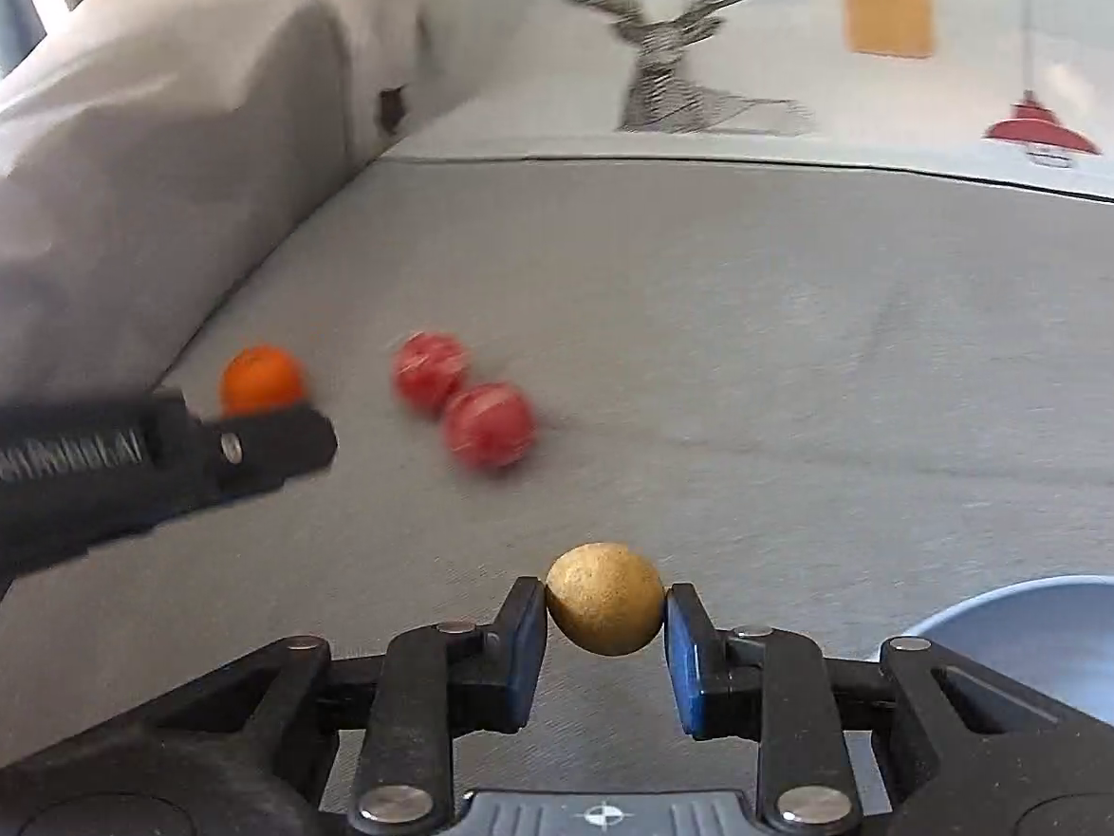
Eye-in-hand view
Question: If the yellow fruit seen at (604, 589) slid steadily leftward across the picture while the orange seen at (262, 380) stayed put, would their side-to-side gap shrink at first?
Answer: yes

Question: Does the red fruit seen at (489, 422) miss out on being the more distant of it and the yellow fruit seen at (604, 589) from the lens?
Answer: no

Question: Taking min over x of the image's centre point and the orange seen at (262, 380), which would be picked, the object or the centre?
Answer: the object

